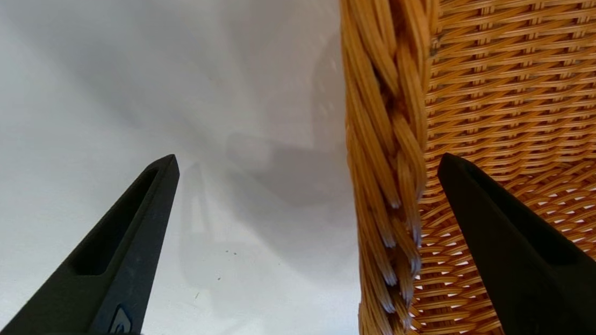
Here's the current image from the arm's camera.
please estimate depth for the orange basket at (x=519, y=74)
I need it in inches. Depth: 6.1in.
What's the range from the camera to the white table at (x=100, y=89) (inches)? Somewhere near 5.1in.
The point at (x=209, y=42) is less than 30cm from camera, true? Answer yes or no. yes
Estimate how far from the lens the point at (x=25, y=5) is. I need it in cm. Somewhere near 11.2cm.
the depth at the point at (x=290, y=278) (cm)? 20.3cm or so.
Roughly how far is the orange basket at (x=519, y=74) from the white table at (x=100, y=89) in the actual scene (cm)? approx 17.3cm
